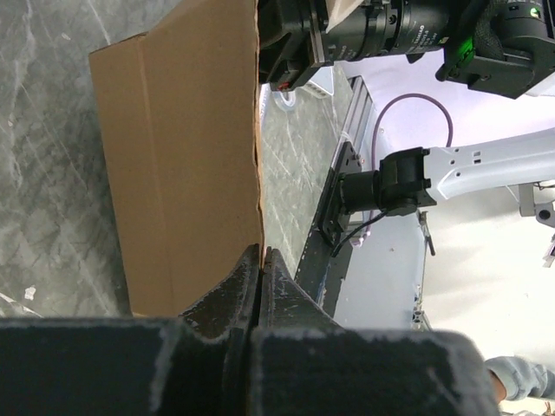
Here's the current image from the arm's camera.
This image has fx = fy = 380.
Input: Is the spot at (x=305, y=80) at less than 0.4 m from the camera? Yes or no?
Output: yes
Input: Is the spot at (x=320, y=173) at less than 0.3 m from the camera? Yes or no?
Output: no
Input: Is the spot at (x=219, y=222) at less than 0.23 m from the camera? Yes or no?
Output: yes
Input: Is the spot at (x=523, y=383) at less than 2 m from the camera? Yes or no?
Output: yes
